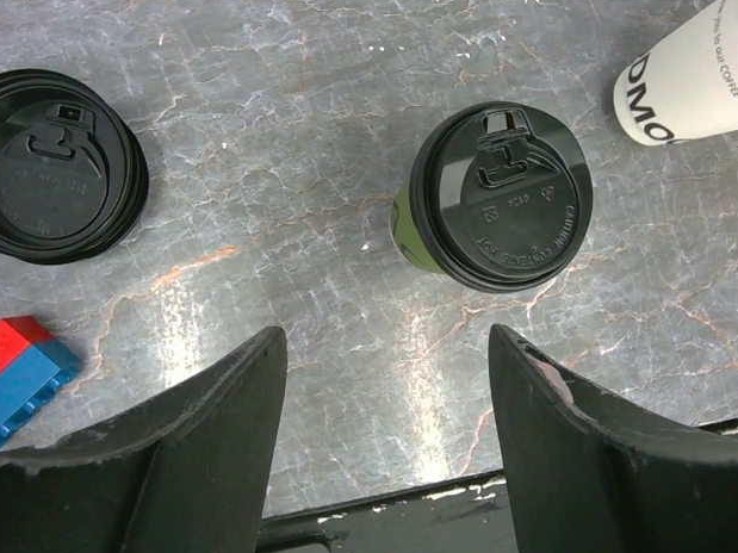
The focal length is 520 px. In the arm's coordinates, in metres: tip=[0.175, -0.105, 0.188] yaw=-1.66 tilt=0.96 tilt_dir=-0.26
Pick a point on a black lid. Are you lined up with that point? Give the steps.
Black lid: at (41, 171)
Spot straight below the gripper: (318, 321)
Offset right in the picture: about -0.146 m
Offset up in the picture: about 0.078 m
Picture right, in the arm's axes = (cos(yaw), sin(yaw)) = (cos(-1.66), sin(-1.66)) = (-0.089, -0.996)
Picture up, in the arm's axes = (-sin(yaw), cos(yaw)) = (0.996, -0.089)
Move = offset right * picture right + offset up * picture up = -0.146 * (-0.089, -0.996) + 0.078 * (0.996, -0.089) = (0.091, 0.138) m
Target = tip + move = (0.175, -0.105) + (0.091, 0.138) = (0.266, 0.033) m
Length of the move = sqrt(0.091^2 + 0.138^2) = 0.165 m
Lined up (within 0.02 m)? 0.165 >= 0.02, so no
